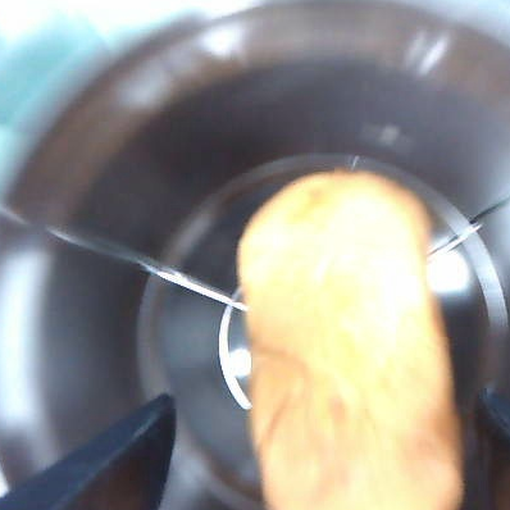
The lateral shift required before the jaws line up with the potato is 4 mm to the right.
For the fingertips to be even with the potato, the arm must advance 7 mm.
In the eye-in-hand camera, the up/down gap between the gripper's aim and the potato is 10 mm up.
